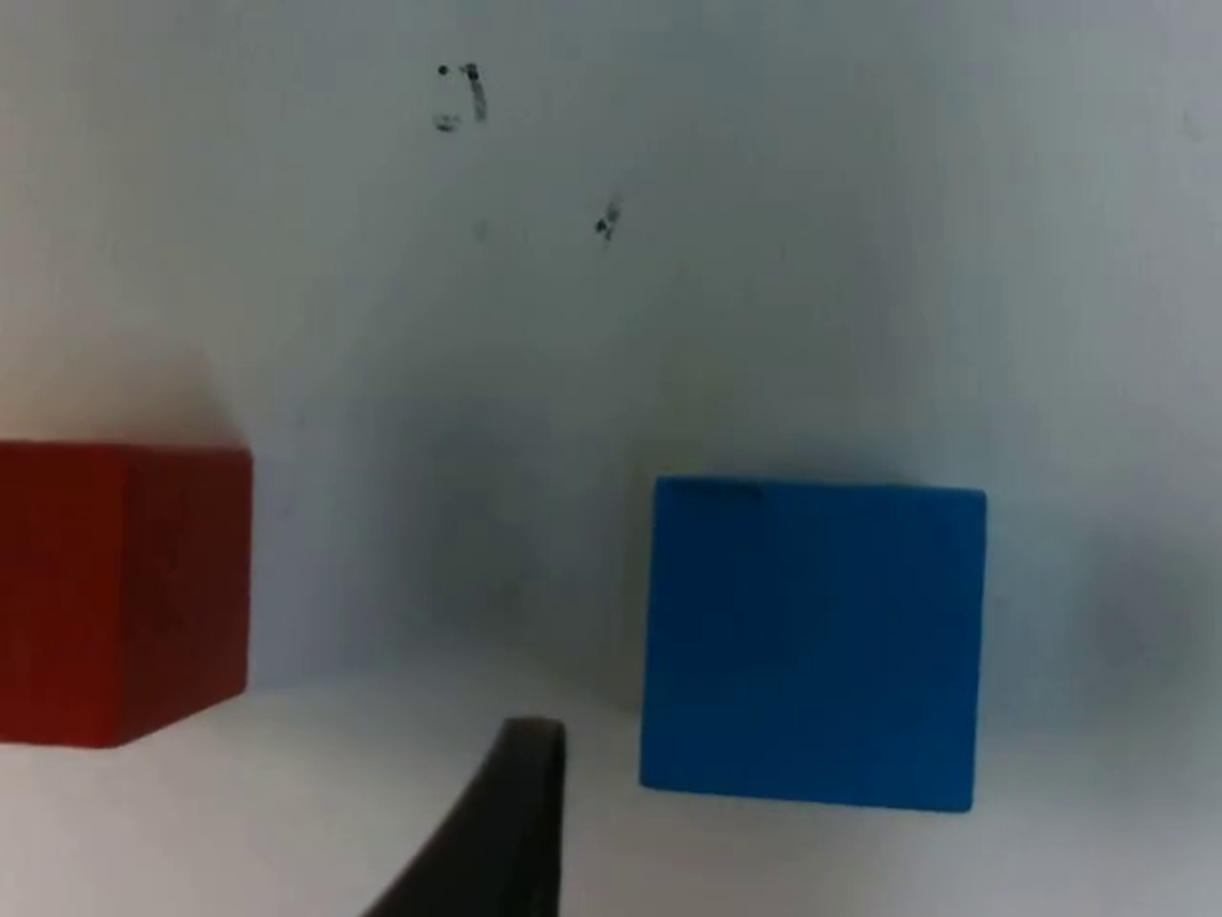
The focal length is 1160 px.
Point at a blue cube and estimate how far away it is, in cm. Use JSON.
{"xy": [812, 642], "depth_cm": 17.6}
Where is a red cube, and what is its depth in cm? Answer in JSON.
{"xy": [121, 591], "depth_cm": 18.8}
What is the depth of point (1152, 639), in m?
0.220
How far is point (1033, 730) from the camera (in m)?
0.222
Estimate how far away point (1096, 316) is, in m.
0.220
